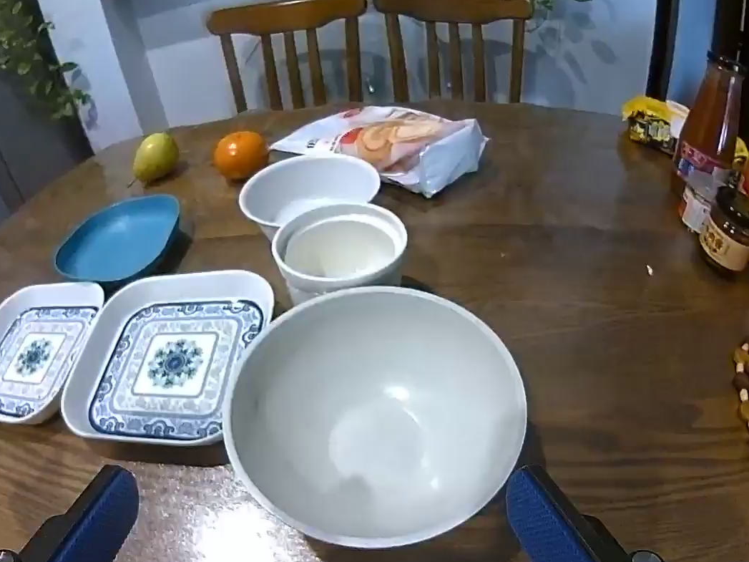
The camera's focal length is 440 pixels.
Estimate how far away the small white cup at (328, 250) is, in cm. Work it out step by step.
Real span ≈ 8.5 cm
Endpoints: (275, 261), (406, 236)
Span in the image = √((406 − 275)² + (261 − 236)²) = 133 px
Depth = focal length × real span ÷ span in the image = 440 × 8.5 ÷ 133 = 28.1 cm
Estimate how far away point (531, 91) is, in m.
1.184
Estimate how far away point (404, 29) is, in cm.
102.5
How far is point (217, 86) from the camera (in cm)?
130.1
